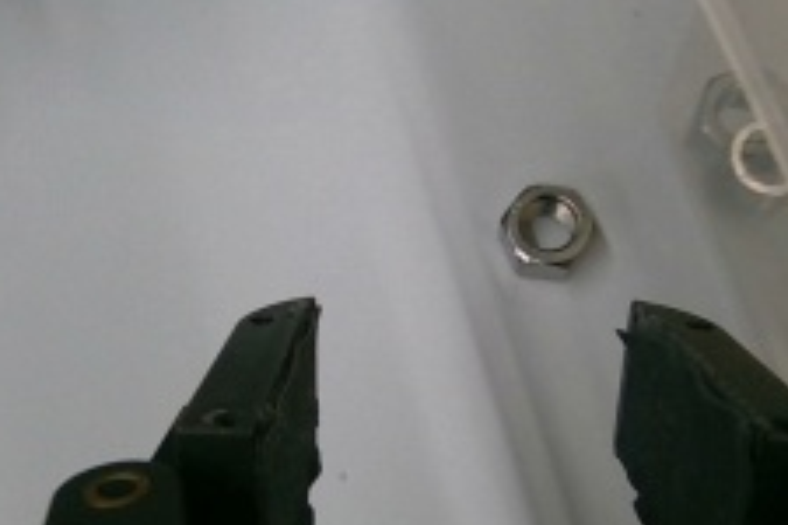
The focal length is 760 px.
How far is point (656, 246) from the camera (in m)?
0.20
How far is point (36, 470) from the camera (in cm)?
19.4
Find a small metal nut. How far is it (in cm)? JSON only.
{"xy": [548, 225], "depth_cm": 19.7}
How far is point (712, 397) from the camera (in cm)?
7.9
